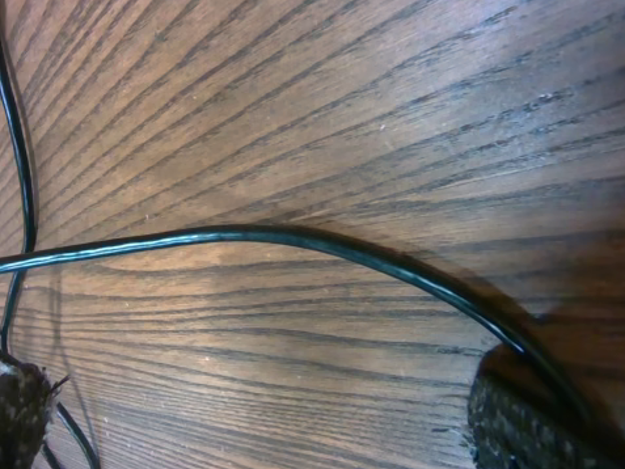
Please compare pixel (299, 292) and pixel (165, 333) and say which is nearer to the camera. pixel (299, 292)
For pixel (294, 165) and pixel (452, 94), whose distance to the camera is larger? pixel (294, 165)
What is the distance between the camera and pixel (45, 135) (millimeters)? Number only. 169
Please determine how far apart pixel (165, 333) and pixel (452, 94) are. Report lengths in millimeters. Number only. 133
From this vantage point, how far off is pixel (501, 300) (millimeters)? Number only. 94
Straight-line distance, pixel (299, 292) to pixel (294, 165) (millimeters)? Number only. 36
